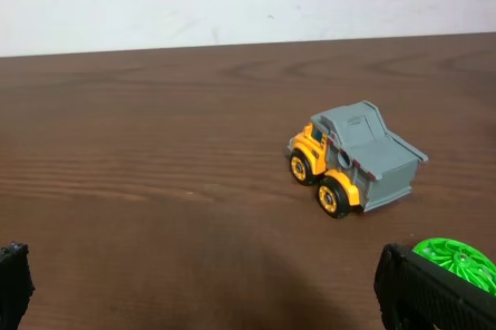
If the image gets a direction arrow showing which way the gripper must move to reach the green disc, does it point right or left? Right.
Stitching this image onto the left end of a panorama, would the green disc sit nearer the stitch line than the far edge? Yes.
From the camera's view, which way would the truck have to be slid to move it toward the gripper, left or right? Left.
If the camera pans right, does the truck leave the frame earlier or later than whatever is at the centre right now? Later.
